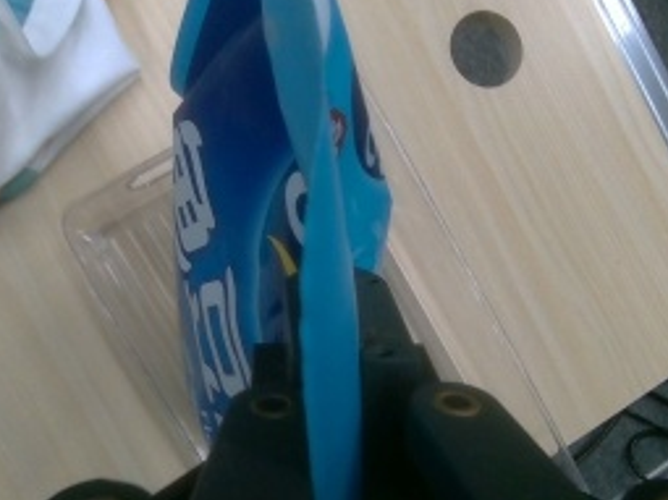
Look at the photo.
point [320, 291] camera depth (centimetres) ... 7.3
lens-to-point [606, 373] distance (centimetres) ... 38.6
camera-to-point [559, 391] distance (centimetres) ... 37.8
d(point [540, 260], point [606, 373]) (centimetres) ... 8.6
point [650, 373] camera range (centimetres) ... 39.3
